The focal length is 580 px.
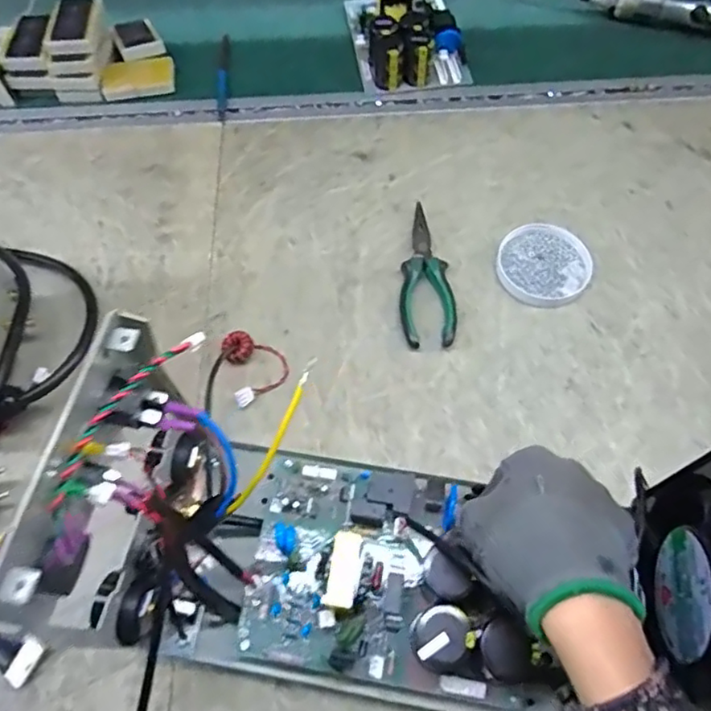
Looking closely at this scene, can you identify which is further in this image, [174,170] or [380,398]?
[174,170]

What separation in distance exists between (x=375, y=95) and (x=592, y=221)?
29.7cm

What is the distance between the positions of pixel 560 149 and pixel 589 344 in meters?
0.239

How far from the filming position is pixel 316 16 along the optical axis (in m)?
0.759

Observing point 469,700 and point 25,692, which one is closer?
point 469,700

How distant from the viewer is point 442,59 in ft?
2.233

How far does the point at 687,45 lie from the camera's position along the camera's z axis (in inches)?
26.98

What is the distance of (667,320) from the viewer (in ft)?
1.734

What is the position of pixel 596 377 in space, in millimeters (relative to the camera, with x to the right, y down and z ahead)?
(214, 19, 511)

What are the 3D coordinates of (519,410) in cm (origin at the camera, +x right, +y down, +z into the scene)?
(14.2, 4.7, 49.9)

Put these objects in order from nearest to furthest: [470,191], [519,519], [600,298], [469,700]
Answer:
[519,519] < [469,700] < [600,298] < [470,191]

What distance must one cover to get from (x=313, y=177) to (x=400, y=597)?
0.428 metres

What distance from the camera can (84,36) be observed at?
62.6 centimetres

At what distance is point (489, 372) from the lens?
20.20 inches

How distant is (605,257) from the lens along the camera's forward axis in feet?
1.833

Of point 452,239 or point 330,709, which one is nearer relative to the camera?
point 330,709

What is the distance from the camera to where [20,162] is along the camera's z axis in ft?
2.088

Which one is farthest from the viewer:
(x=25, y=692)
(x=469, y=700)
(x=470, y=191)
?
(x=470, y=191)

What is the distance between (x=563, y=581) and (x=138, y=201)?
1.781ft

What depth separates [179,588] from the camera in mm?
421

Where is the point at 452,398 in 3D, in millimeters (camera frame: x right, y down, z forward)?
(84, 37, 503)

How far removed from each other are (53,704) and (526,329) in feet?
1.520

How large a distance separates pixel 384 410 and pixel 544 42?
535mm
